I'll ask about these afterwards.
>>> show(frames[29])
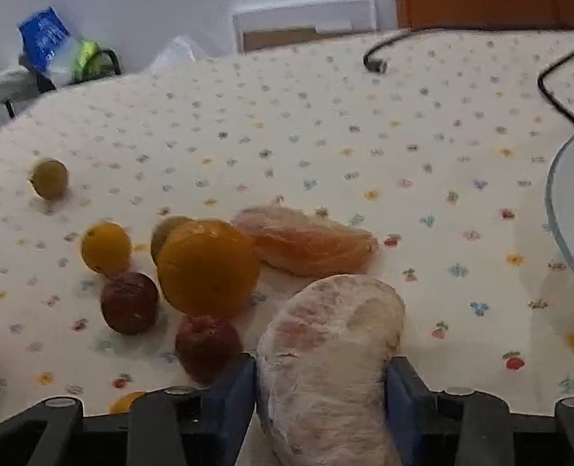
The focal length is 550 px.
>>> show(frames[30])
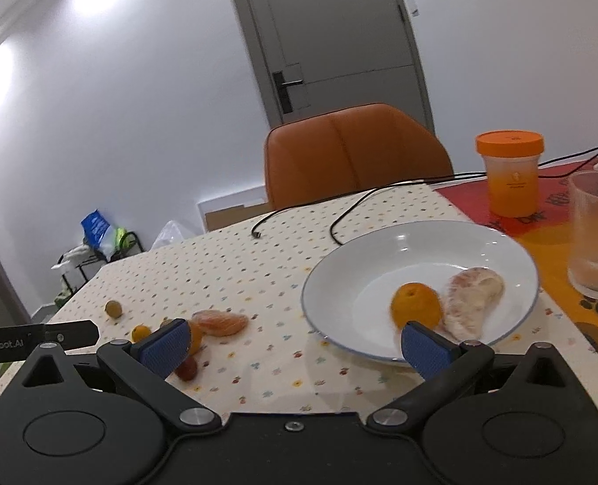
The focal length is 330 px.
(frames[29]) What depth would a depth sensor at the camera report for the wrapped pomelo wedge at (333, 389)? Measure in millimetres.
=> 122 mm
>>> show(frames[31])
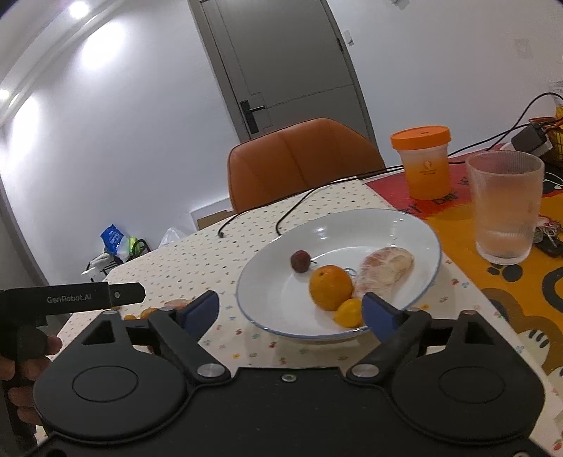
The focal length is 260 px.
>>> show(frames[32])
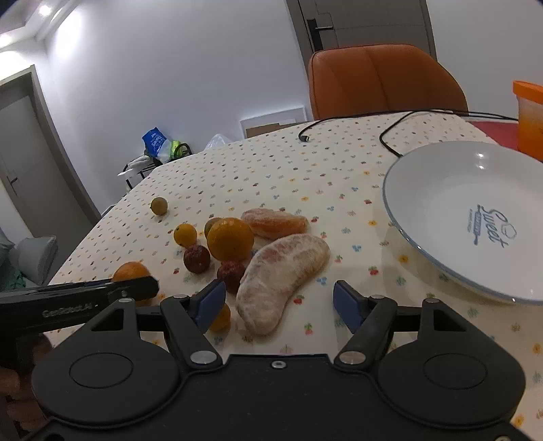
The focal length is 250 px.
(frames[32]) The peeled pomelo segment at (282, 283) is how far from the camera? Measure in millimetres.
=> 170 mm
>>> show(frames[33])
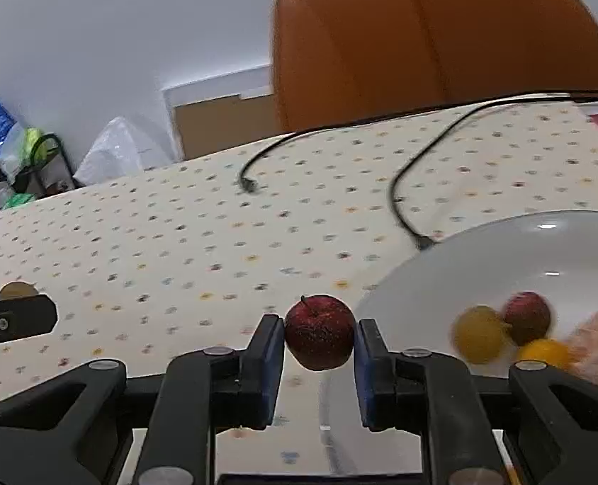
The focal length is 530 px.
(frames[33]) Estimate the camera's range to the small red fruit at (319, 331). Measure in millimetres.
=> 138 mm
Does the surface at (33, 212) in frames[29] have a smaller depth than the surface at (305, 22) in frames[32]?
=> yes
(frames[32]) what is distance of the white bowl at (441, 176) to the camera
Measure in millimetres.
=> 208 mm
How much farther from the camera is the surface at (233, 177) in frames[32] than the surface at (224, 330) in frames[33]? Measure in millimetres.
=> 61 mm
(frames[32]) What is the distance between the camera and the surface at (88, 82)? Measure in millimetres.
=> 1520 mm
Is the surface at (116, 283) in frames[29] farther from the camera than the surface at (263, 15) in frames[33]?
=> no
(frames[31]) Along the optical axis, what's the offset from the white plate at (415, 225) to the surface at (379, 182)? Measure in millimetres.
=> 259 mm
